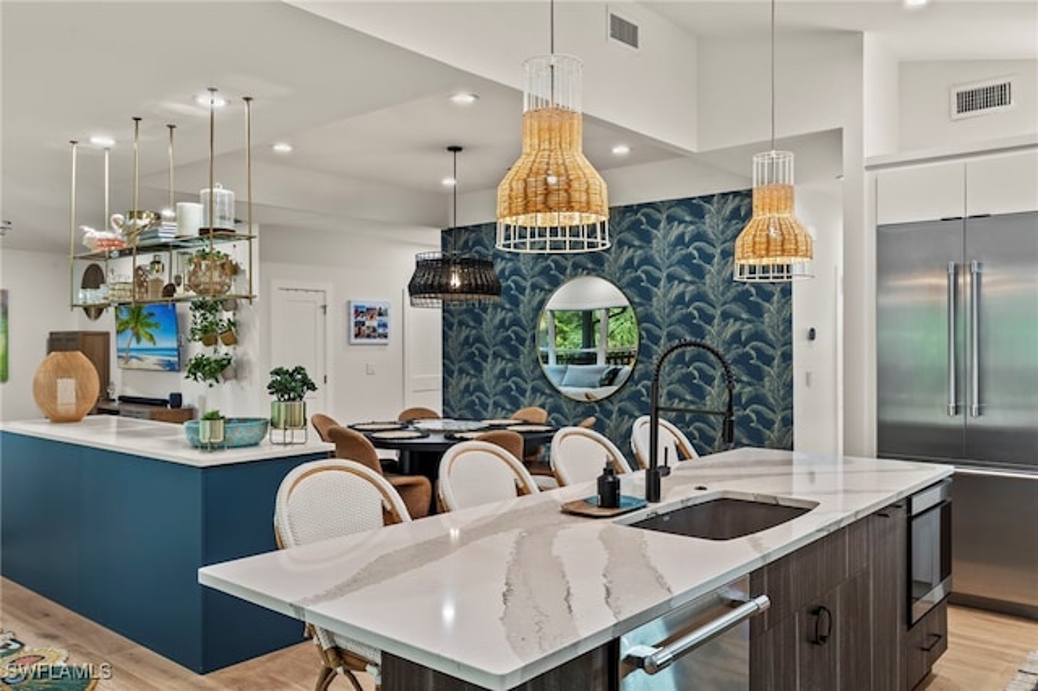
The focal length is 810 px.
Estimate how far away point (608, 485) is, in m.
2.426
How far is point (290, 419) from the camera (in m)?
3.852
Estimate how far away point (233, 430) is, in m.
3.704
